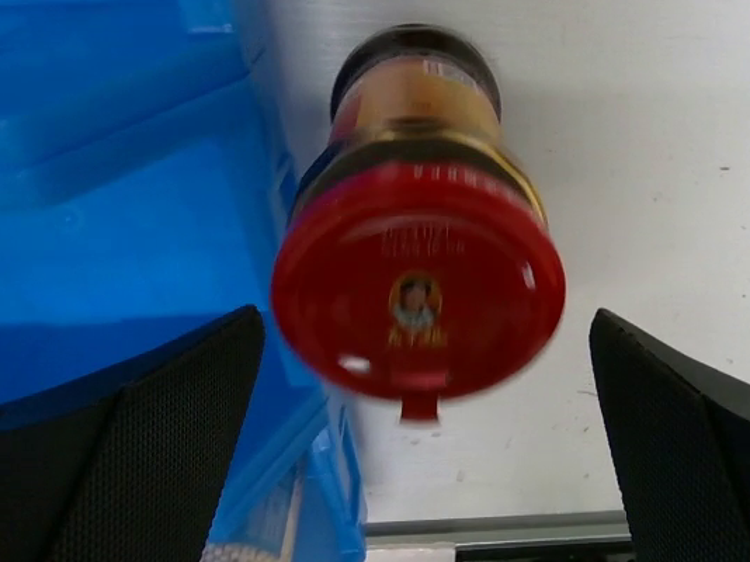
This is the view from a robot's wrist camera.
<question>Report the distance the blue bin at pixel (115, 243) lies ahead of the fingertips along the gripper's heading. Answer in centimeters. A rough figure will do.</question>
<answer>9cm.</answer>
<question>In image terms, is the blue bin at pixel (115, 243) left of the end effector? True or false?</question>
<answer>True.</answer>
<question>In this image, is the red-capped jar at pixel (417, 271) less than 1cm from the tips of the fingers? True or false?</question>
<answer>False.</answer>
